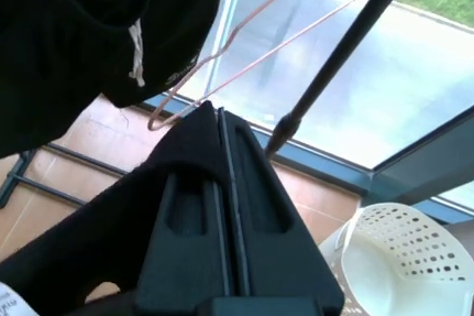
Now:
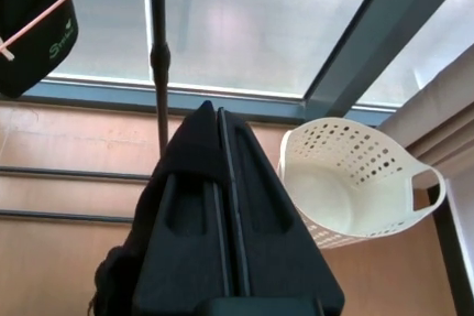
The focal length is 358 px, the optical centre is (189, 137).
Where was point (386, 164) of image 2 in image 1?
[447, 268]
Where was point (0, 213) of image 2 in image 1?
[55, 193]
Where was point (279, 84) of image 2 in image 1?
[353, 148]
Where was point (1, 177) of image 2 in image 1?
[64, 159]
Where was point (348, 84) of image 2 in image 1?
[432, 177]
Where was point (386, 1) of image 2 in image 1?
out of view
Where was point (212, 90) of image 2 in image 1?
hidden
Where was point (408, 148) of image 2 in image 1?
out of view
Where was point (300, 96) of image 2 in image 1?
[370, 166]
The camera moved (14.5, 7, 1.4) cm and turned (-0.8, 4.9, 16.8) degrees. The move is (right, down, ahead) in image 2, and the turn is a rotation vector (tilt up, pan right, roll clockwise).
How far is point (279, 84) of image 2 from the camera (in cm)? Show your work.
In image 1: (353, 148)
Lens distortion: small
Corrected for the turn = (353, 148) rotated by (0.8, -4.9, -16.8) degrees = (313, 101)
Shift in x = 313 − 279 = 34 px
Pixels from centre = 313 − 189 = 124 px
Depth = (focal length × move right − pixels from centre × move ahead) ÷ shift = (358 × 14.5 − 124 × 1.4) ÷ 34 = (5191 − 173.6) ÷ 34 = 5017.4 ÷ 34 = 147.6 cm
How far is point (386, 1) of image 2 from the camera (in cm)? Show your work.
In image 1: out of view, so can't triangulate
Depth by eye ≈ 91.5 cm
